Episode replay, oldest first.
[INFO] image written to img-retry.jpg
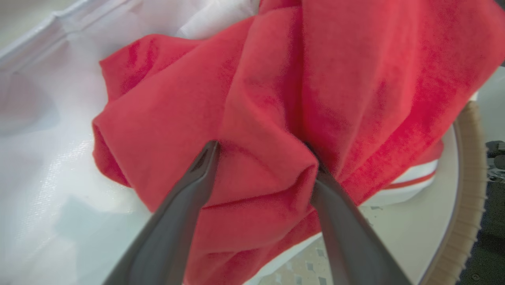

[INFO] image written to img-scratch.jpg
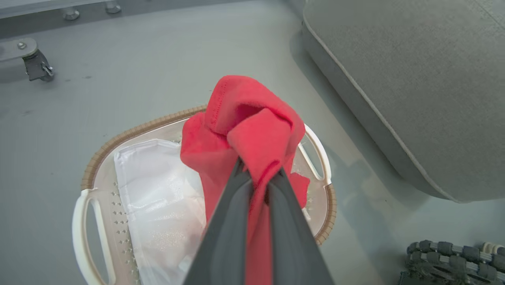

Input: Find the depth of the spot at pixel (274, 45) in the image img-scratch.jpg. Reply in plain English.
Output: 590 mm from the camera.
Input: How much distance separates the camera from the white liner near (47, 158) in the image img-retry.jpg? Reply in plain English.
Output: It's 122 mm away.
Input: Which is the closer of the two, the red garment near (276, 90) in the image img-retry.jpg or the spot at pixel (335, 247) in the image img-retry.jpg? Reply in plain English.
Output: Looks like the spot at pixel (335, 247) in the image img-retry.jpg.
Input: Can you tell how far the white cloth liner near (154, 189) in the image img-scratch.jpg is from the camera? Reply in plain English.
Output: It's 300 mm away.
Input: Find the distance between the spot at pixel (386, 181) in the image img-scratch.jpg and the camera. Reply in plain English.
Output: 479 mm from the camera.
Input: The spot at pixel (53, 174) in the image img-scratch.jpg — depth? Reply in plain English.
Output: About 332 mm from the camera.
